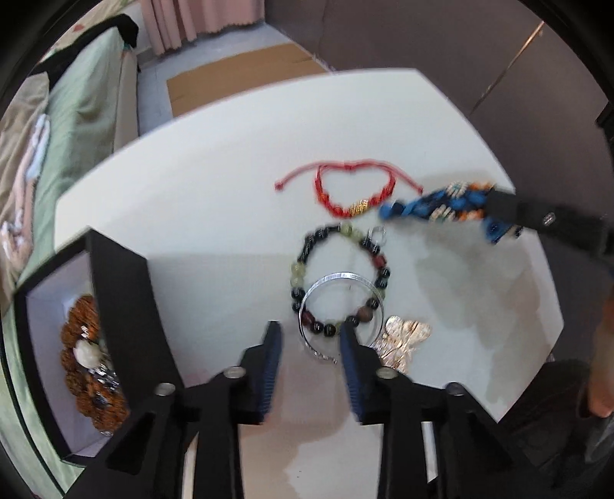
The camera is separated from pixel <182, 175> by 145 mm.
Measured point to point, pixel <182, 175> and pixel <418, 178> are 178 mm apart.
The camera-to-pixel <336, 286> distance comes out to 139 mm.
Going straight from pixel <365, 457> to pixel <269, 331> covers 111 mm.
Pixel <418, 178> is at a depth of 162 mm.
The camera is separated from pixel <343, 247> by 145 mm.
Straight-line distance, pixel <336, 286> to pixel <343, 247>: 24 mm.
